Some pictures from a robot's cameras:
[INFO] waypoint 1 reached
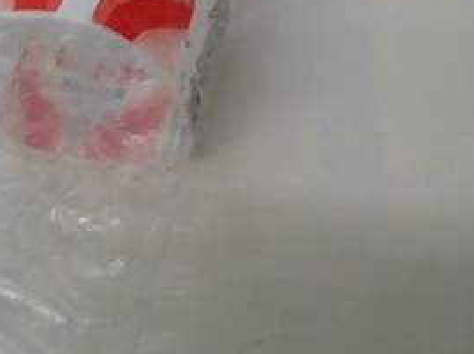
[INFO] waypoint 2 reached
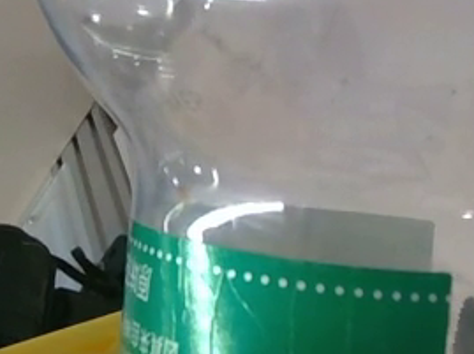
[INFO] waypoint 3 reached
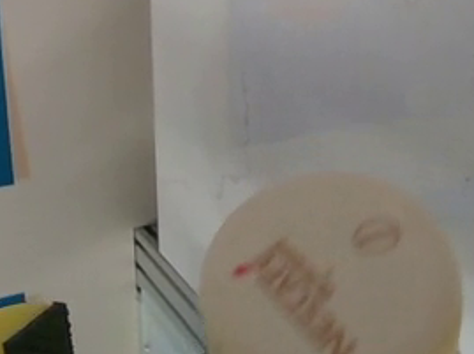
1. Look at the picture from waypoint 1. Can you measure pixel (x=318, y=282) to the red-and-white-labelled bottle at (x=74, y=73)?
8 cm
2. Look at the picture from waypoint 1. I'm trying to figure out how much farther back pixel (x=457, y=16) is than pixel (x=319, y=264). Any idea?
3 cm
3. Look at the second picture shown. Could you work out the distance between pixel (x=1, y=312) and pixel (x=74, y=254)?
16 cm
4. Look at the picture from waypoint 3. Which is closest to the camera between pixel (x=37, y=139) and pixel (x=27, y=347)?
Pixel (x=27, y=347)
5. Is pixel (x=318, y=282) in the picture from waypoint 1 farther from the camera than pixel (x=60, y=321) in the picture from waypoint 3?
Yep
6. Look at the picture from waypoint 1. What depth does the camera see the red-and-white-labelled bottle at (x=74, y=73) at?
16 cm
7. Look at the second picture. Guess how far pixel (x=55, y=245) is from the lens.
68 cm
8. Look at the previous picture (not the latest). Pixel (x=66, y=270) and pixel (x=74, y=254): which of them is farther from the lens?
Pixel (x=74, y=254)
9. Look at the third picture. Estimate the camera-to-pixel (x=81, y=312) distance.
83 cm
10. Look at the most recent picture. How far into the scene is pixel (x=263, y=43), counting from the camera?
47 cm
